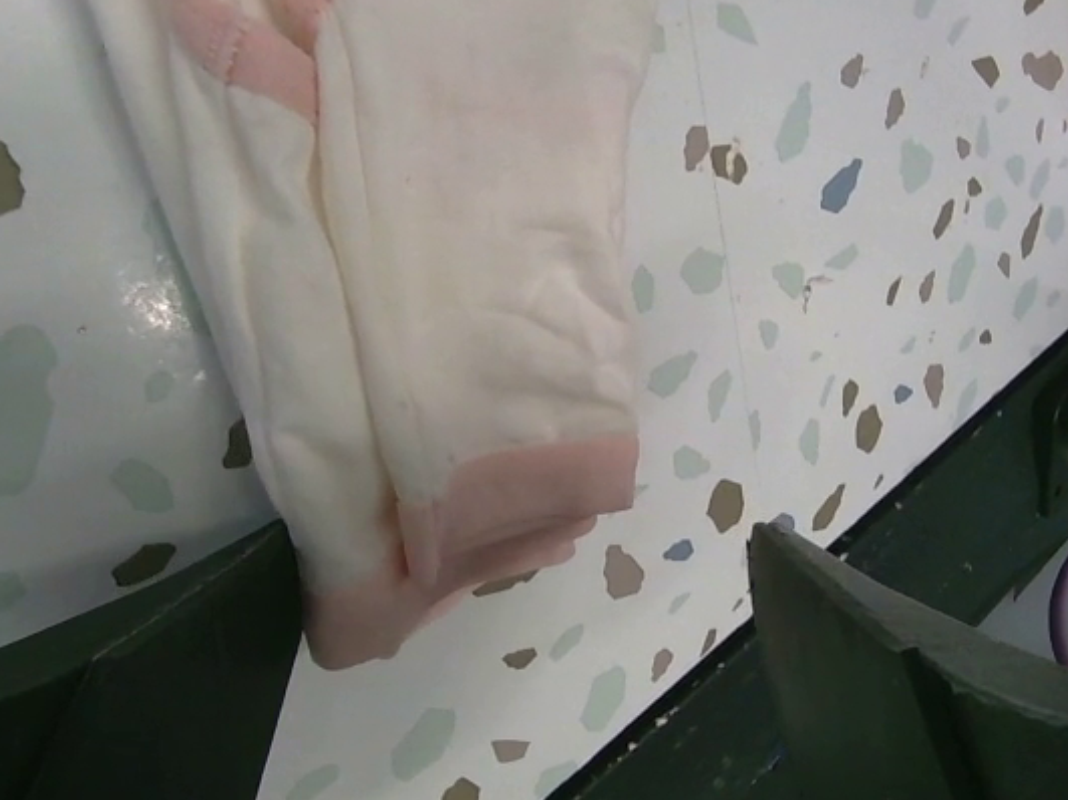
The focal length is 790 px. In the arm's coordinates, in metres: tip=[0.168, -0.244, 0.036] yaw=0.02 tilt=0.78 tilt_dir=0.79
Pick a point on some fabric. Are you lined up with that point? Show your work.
Fabric: pixel (379, 109)
Going straight down, the gripper lands at: (513, 527)
Offset right in the image ≈ -0.021 m
Offset up in the image ≈ 0.075 m
Image right, in the arm's axes = (cos(yaw), sin(yaw)) = (cos(0.02), sin(0.02)) = (1.000, 0.020)
Image up, in the arm's axes = (-sin(yaw), cos(yaw)) = (-0.020, 1.000)
Move = offset right × image right + offset up × image up = -0.021 × (1.000, 0.020) + 0.075 × (-0.020, 1.000) = (-0.023, 0.075) m
Target = tip + move = (0.168, -0.244) + (-0.023, 0.075) = (0.145, -0.169) m
Distance to move = √((-0.023)² + 0.075²) = 0.078 m
Lined up (within 0.02 m)? 0.078 ≥ 0.02, so no
